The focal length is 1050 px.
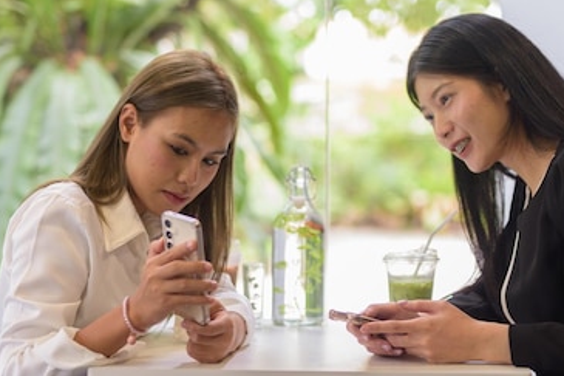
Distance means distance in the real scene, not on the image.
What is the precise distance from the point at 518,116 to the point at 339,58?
46.8 inches

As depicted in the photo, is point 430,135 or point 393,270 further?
point 430,135

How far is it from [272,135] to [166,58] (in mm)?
1978

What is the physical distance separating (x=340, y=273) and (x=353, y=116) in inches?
19.4

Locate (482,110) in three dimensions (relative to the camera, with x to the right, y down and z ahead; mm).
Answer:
(351, -135, 1817)

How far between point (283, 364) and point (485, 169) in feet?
1.95

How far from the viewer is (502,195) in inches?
81.7

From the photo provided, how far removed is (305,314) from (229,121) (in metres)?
0.56

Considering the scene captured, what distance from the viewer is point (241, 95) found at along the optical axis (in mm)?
3886

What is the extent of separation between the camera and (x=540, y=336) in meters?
1.54

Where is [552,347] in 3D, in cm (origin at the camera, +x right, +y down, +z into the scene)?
(40, 24, 153)

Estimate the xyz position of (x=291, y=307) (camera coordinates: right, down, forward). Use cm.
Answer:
(2, 25, 221)

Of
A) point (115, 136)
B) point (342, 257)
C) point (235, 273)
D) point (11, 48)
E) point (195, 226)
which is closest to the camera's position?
point (195, 226)

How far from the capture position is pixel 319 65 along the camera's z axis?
9.73ft

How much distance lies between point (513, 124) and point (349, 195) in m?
2.17

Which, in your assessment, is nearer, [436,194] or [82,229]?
[82,229]

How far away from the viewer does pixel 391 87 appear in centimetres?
321

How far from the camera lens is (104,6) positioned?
13.0 ft

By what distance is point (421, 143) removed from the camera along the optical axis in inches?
149

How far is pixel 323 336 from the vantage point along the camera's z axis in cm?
201

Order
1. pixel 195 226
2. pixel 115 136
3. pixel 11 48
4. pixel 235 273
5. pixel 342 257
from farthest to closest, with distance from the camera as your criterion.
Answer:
pixel 11 48 > pixel 342 257 > pixel 235 273 > pixel 115 136 > pixel 195 226

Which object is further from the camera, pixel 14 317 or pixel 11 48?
pixel 11 48

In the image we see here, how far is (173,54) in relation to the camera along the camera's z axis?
1883mm
